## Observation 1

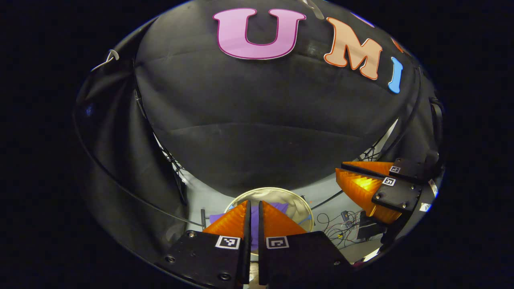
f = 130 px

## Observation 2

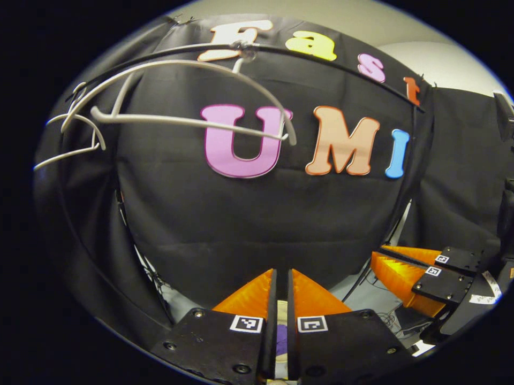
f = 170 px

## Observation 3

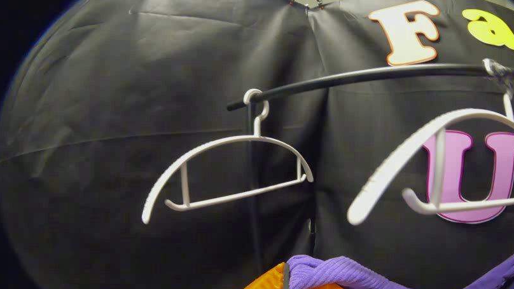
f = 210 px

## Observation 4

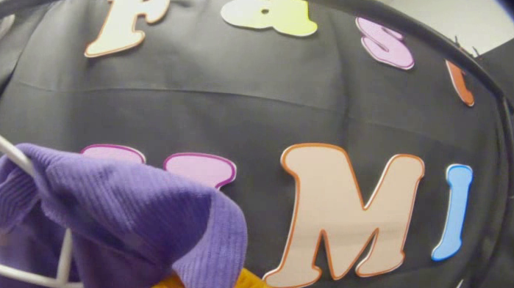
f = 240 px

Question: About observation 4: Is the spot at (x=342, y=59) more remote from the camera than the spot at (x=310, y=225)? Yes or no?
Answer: yes

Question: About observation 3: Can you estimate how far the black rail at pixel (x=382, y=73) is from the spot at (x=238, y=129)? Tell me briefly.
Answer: Just about 33.1 cm.

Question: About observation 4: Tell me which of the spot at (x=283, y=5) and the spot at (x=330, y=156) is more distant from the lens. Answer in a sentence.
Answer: The spot at (x=283, y=5) sits farther back.

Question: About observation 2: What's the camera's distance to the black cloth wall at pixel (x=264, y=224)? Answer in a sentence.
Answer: That's 64.4 cm.

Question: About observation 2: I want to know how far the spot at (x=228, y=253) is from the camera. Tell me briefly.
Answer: 62.1 cm.

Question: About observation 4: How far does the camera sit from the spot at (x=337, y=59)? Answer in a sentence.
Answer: I'd estimate 51.3 cm.

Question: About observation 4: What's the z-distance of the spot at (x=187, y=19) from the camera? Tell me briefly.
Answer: 49.7 cm.

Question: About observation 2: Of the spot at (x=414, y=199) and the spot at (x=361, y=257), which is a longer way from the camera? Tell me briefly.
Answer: Farther: the spot at (x=361, y=257)

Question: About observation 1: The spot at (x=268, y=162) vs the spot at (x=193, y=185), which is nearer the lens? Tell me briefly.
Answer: The spot at (x=268, y=162).

